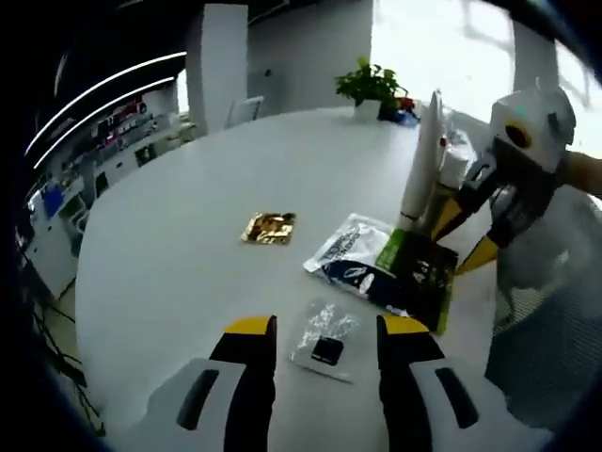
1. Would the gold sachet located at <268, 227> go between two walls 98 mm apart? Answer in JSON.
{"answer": true}
